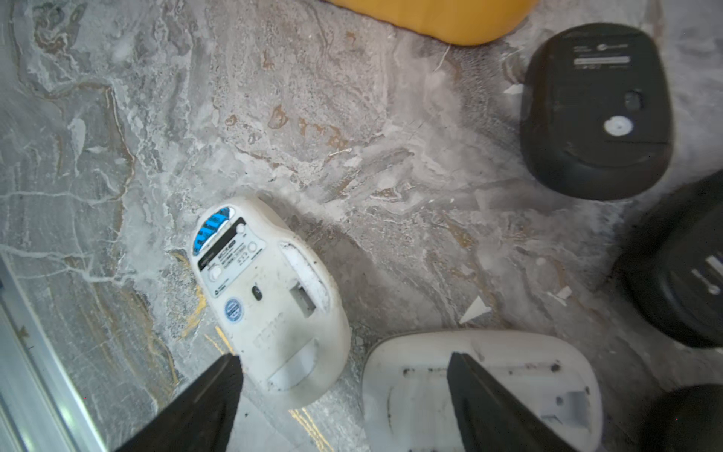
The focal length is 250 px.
Estimate the physical length of the white plastic computer mouse at x=267, y=283 from the picture. Reply in plain English. 10.4 cm.
The white plastic computer mouse at x=267, y=283 — how wide is it in reality? Reply in plain English. Close to 5.9 cm.
If I'm looking through this camera, how far away is the white plastic computer mouse at x=267, y=283? Reply in plain English. Looks like 12.6 cm.
